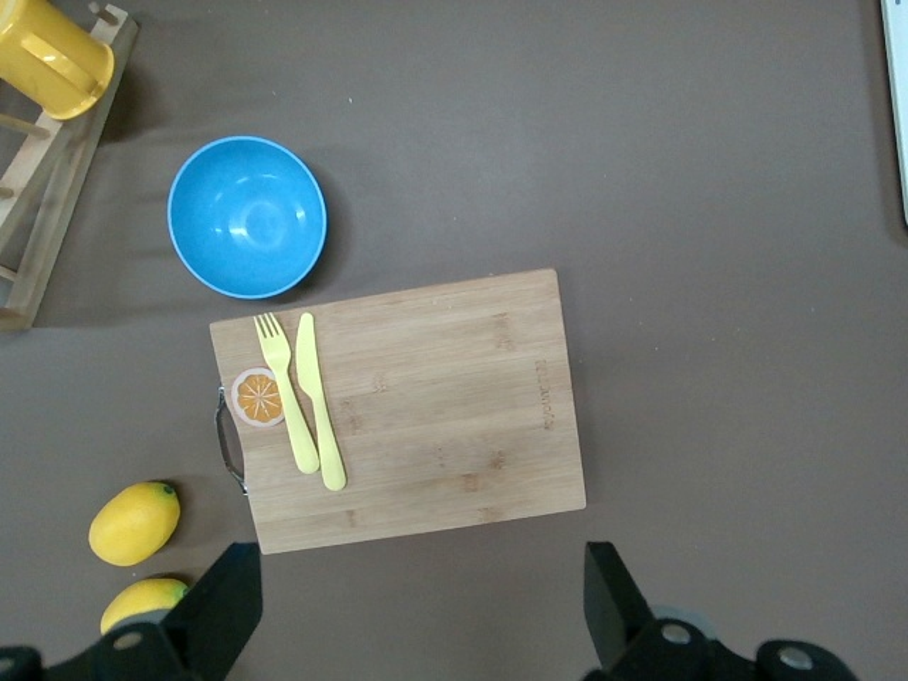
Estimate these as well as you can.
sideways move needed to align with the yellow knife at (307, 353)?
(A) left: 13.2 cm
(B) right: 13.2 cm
A
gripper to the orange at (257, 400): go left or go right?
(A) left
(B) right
A
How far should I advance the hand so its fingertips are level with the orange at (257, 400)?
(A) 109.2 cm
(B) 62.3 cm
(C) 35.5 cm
C
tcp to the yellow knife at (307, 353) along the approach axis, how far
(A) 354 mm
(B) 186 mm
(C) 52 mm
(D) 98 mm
A
